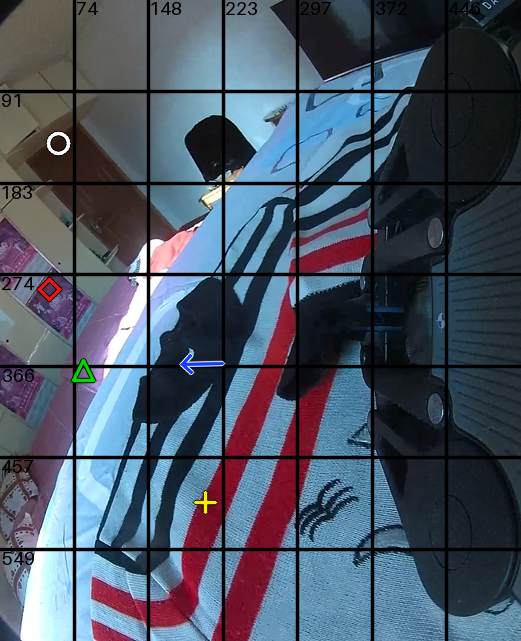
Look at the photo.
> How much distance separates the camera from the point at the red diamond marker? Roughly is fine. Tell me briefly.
75 in from the camera.
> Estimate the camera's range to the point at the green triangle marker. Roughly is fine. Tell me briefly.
47 in.
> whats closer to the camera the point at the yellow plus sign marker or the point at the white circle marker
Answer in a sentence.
That would be the point at the yellow plus sign marker.
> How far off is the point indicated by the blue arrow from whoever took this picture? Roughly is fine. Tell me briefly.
Approximately 9 in.
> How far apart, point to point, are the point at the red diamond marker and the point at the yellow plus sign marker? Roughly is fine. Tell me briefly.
Straight line: 101 in.
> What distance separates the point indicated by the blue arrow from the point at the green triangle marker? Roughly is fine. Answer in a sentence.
They're about 51 in apart.
